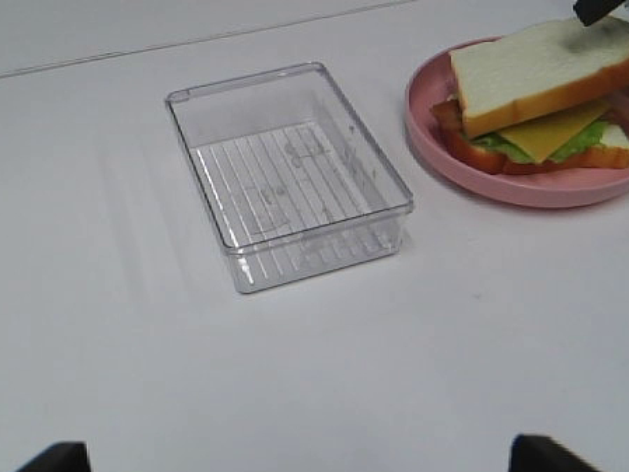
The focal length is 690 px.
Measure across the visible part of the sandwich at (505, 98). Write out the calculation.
Real size ≈ 15.4 cm
Edge pixels: (439, 103), (625, 91)
Size in pixels = √((625 − 439)² + (103 − 91)²) = 186 px
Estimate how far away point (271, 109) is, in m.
0.58
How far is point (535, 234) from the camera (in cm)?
50.5
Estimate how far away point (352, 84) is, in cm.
63.6
